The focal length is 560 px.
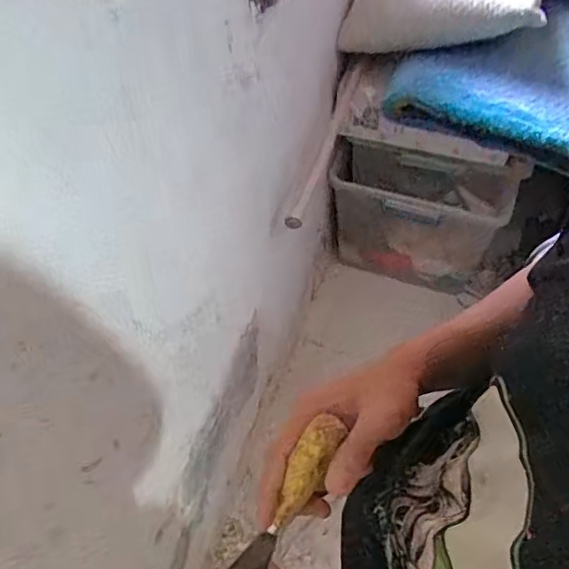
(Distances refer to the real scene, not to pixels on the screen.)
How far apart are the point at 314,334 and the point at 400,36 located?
796 mm

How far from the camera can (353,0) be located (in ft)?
3.707

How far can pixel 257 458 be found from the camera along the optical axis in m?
1.390

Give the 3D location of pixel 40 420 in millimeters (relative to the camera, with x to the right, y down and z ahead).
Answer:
(-220, 123, 505)

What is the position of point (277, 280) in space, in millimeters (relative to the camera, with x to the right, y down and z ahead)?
(-19, -10, 1474)

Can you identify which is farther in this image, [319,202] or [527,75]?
[319,202]

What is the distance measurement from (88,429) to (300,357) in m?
1.066

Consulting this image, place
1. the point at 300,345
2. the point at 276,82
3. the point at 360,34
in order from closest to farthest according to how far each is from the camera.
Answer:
1. the point at 276,82
2. the point at 360,34
3. the point at 300,345

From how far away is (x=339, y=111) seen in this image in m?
1.227

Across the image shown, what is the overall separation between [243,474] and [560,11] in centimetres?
116.8

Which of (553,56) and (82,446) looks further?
(553,56)

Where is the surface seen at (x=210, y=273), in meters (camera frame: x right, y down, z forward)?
(-0.176, -0.026, 1.339)

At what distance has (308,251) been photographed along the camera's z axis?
147.3 centimetres

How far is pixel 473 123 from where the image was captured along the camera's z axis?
1.084 m

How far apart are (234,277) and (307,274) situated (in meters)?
0.225

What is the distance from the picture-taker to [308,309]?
1579 mm

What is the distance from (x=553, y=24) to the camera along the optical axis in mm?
1050

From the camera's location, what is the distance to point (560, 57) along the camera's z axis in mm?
1054

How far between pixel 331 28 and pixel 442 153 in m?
0.391

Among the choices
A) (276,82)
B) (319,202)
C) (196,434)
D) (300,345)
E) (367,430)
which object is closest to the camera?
(367,430)

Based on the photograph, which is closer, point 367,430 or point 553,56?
point 367,430

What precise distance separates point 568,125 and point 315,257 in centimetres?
67.0

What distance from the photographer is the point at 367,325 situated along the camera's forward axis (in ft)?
5.522
